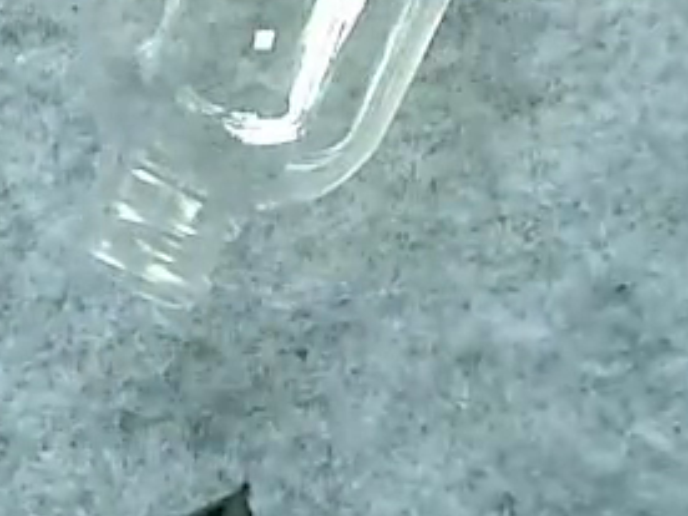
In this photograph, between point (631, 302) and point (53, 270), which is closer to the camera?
point (631, 302)

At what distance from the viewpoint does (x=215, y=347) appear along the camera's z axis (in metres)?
0.157

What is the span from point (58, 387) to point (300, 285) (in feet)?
0.127

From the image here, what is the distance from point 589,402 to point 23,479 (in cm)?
7.9

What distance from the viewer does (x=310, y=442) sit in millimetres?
148

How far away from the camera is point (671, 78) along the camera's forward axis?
0.154 metres

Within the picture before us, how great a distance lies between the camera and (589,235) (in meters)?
0.149

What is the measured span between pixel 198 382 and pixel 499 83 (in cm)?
5.9

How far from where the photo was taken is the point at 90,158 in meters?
0.173

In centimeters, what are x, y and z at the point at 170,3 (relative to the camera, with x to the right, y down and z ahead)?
(-2.7, -4.0, 17.9)

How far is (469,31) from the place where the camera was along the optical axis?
164mm

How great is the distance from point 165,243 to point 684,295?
72 mm

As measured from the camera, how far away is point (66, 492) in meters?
0.155

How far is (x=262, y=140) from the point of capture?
16.7 centimetres

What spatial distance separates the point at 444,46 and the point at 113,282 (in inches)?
2.31

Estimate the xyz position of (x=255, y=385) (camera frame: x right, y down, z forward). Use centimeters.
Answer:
(-1.2, 1.7, 15.3)

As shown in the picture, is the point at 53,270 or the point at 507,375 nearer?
the point at 507,375

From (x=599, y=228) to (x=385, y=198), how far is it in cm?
2.9

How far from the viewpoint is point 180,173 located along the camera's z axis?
0.168 m

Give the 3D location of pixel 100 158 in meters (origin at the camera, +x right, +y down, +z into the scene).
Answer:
(-0.037, -0.015, 0.173)
